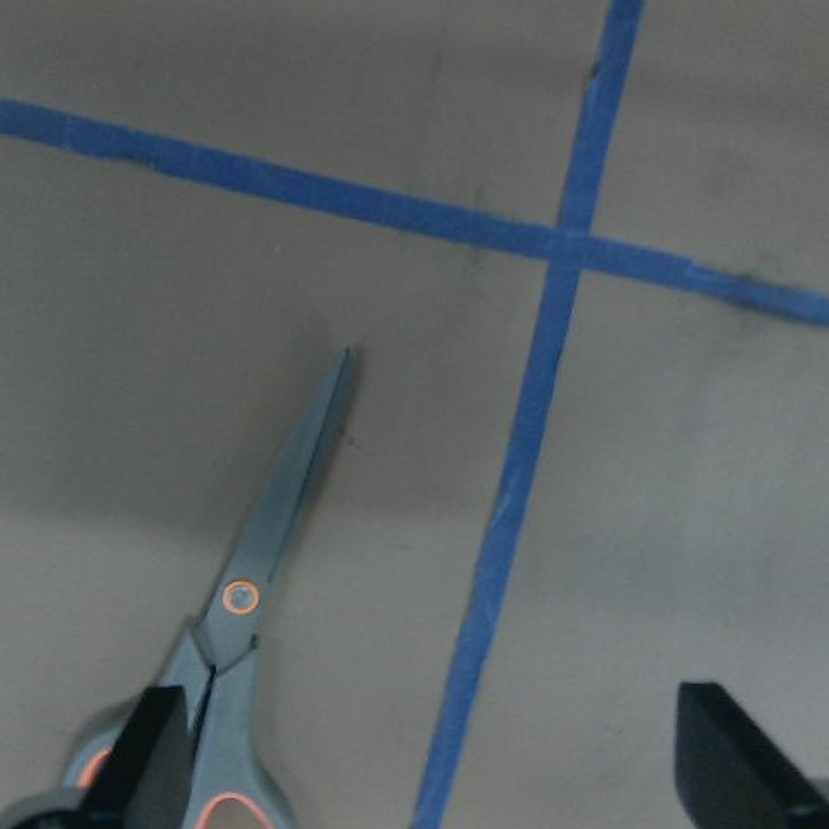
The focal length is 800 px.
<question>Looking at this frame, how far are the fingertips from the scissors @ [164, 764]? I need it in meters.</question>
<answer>0.054 meters</answer>
